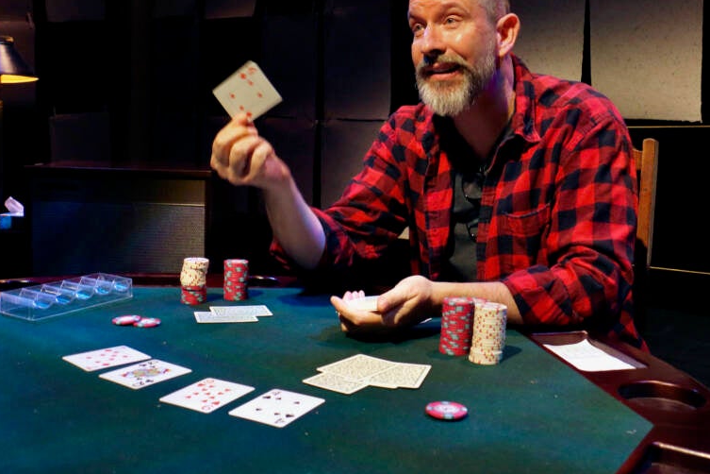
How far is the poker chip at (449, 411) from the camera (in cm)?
108.6
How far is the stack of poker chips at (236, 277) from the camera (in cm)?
182.3
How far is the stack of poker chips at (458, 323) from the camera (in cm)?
139.5
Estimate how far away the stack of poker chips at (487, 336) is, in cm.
134.8
